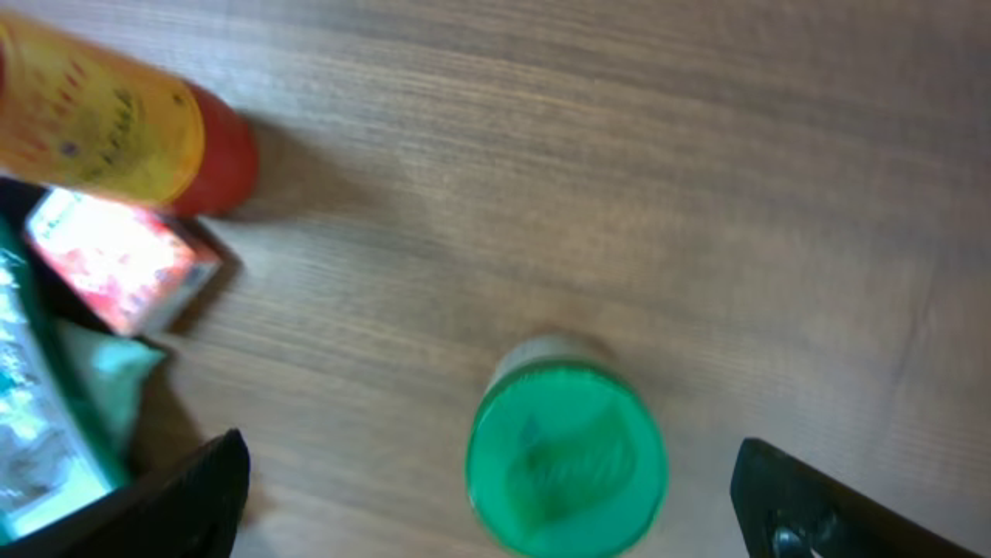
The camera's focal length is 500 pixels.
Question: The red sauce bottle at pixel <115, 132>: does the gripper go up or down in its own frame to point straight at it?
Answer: Up

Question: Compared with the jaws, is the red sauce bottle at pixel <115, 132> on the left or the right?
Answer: Left

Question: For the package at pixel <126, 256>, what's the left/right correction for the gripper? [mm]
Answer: Left: 174 millimeters

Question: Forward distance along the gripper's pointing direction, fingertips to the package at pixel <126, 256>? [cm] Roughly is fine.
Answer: Approx. 15 centimeters

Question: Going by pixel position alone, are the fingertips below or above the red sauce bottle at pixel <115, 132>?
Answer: Below

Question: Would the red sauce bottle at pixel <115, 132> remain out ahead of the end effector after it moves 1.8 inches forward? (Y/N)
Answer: Y

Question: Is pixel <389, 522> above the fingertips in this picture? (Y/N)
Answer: N

